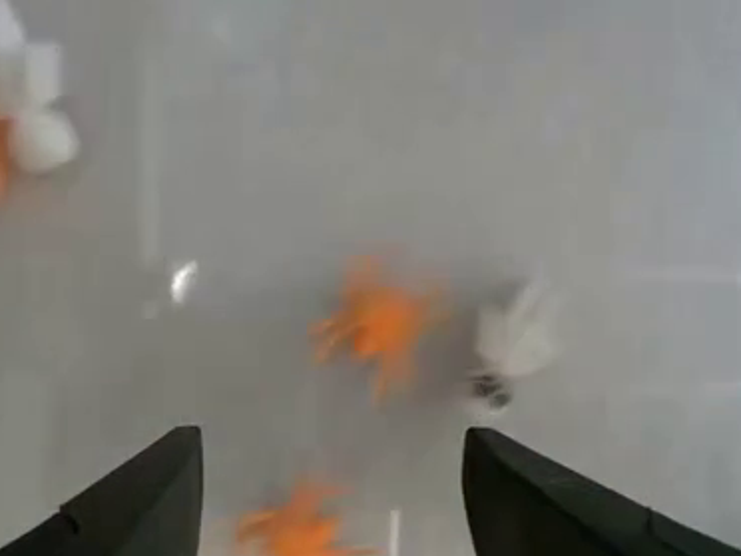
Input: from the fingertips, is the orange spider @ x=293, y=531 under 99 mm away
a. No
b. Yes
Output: b
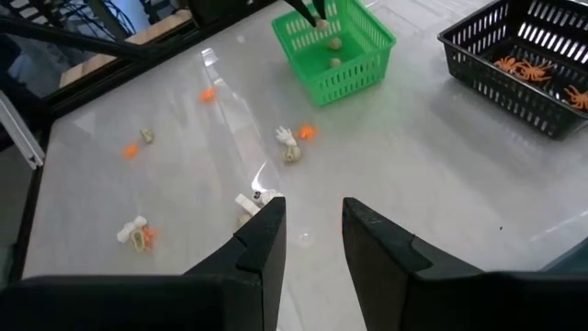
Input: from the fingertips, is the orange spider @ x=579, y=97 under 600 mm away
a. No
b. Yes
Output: b
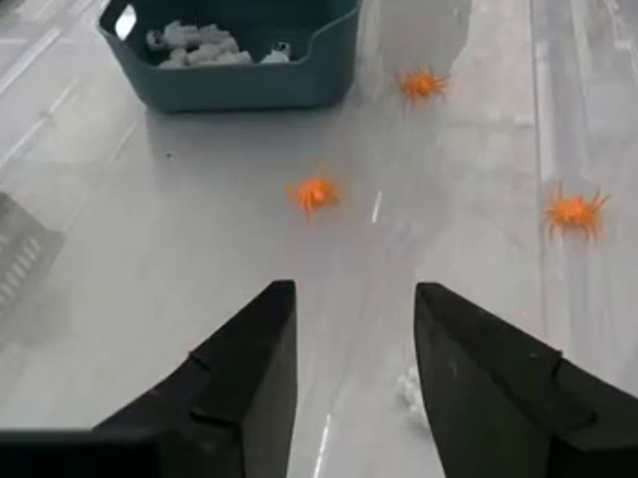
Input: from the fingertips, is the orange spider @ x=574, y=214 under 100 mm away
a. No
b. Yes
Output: a
